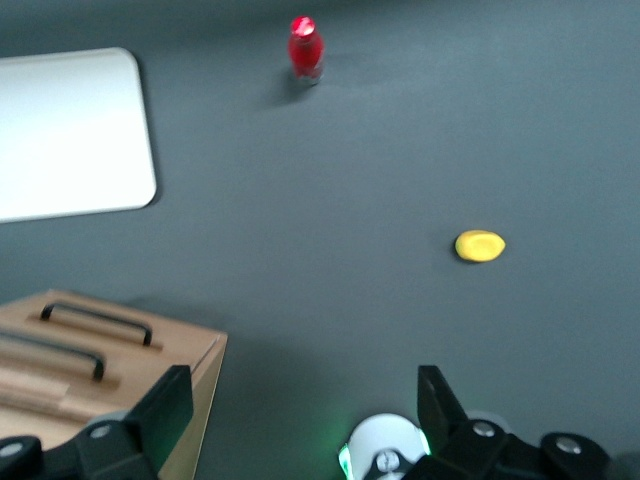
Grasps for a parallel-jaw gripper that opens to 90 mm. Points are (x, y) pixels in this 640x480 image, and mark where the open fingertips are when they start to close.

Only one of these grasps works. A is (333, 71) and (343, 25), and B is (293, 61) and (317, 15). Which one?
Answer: B

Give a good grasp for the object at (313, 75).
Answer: [[290, 25], [322, 35]]

